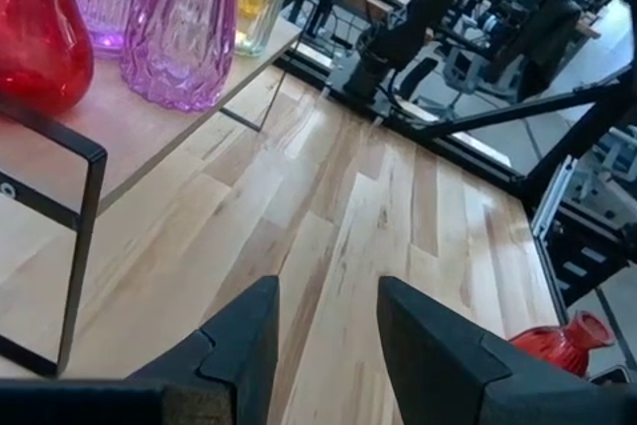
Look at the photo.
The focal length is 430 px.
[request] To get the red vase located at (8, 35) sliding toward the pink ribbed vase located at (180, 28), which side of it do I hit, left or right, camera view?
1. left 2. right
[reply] 1
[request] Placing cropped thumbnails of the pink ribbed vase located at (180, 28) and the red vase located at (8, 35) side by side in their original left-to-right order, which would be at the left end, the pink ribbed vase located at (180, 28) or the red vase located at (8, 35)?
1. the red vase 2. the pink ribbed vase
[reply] 1
